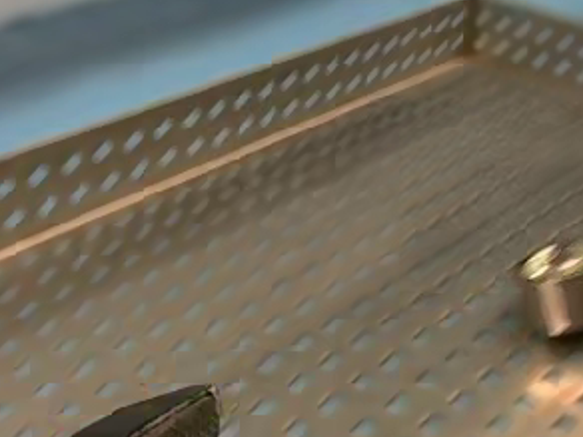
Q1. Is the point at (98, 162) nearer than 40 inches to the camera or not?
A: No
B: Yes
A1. B

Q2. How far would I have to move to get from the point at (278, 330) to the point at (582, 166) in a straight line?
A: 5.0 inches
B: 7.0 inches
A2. B

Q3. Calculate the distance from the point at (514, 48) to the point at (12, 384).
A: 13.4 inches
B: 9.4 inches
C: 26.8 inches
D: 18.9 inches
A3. A

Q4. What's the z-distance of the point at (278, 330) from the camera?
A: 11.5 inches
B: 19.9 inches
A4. A

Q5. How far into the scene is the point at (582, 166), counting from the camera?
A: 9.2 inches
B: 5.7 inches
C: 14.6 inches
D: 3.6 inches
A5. C

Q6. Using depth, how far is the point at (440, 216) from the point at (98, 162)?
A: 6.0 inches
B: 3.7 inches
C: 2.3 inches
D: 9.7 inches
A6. A

